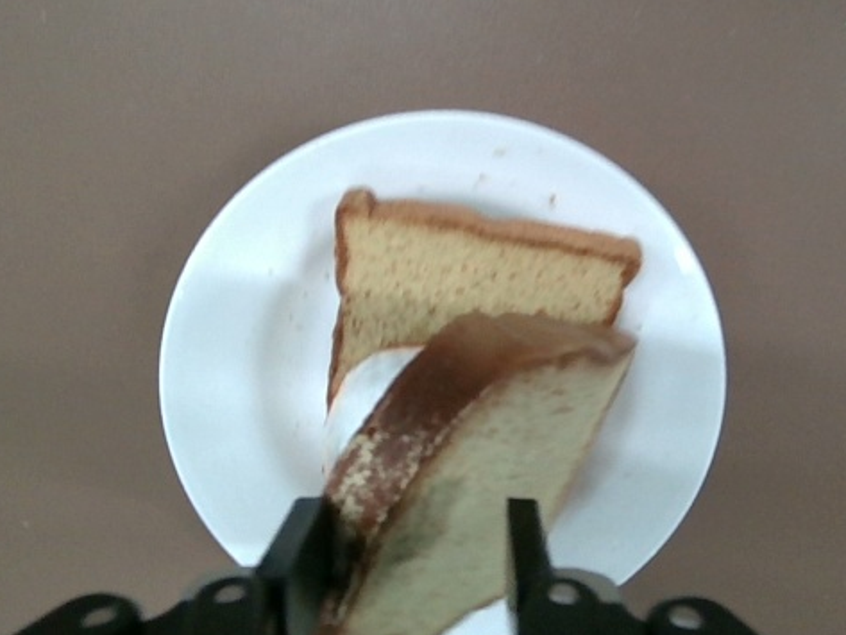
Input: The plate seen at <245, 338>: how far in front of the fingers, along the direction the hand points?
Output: The plate seen at <245, 338>: 12.0 cm.
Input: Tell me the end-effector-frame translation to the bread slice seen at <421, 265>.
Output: The move is 0.6 cm to the left, 5.6 cm up and 10.5 cm forward.
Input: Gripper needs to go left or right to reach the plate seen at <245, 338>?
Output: Pretty sure it's left.
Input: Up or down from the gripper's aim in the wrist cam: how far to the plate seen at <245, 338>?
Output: 2.5 cm up relative to the gripper axis.
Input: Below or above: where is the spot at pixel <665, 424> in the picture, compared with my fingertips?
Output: The spot at pixel <665, 424> appears above the fingertips in the picture.
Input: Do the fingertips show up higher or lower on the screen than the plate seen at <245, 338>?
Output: In the image, the fingertips appear lower than the plate seen at <245, 338>.
